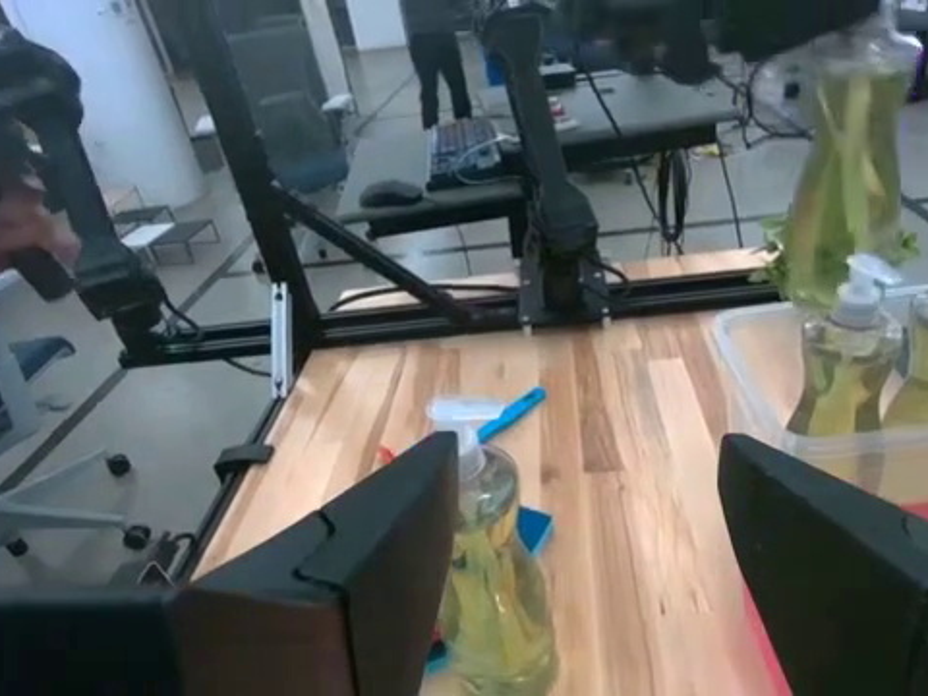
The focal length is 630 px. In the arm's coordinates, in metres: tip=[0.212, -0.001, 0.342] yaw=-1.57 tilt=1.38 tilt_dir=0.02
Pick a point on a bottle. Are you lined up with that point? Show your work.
Bottle: at (497, 611)
Where the gripper would land if lowered vertically: below the picture
Error right in the picture ~ -0.053 m
Error up in the picture ~ 0.145 m
Picture right, in the arm's axes = (cos(yaw), sin(yaw)) = (cos(-1.57), sin(-1.57)) = (0.001, -1.000)
Picture up, in the arm's axes = (-sin(yaw), cos(yaw)) = (1.000, 0.001)
Move = error right * picture right + error up * picture up = -0.053 * (0.001, -1.000) + 0.145 * (1.000, 0.001) = (0.145, 0.053) m
New position = tip + move = (0.212, -0.001) + (0.145, 0.053) = (0.357, 0.052) m
Length of the move = sqrt(0.145**2 + 0.053**2) = 0.154 m
Lined up (within 0.02 m)? 0.154 >= 0.02, so no
